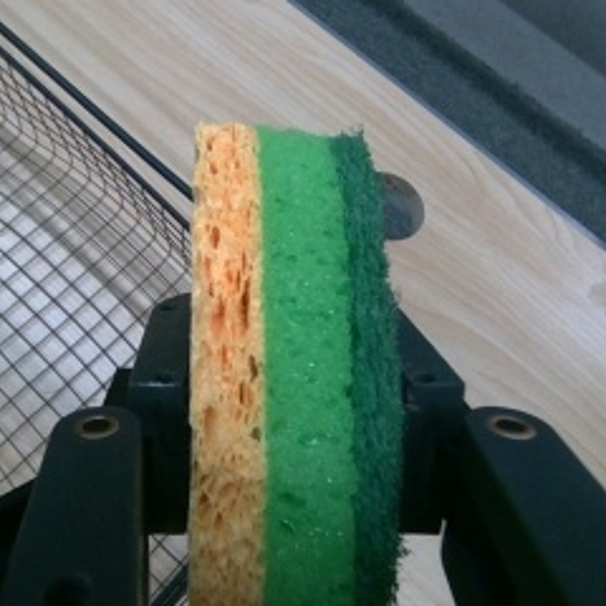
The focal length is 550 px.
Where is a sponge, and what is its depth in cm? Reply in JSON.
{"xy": [296, 397], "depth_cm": 6.8}
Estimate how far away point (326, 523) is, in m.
0.07
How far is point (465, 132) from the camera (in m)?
1.19
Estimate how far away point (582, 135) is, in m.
1.22
